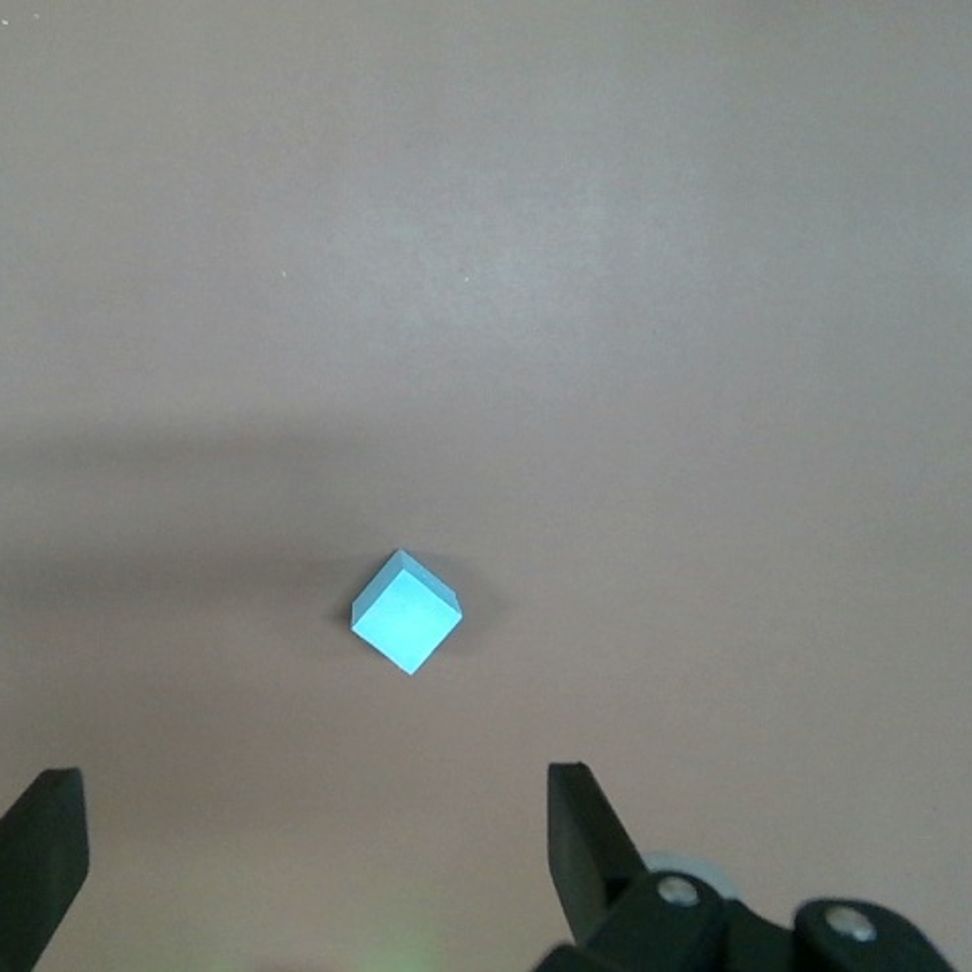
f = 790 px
1. How much is the width of the light blue block at x=403, y=612 (m)? Use a full sentence.
The light blue block at x=403, y=612 measures 0.066 m across.
2. How far does the camera sit from the light blue block at x=403, y=612 (m)? Use a full sentence.
The distance between the camera and the light blue block at x=403, y=612 comes out to 0.578 m.
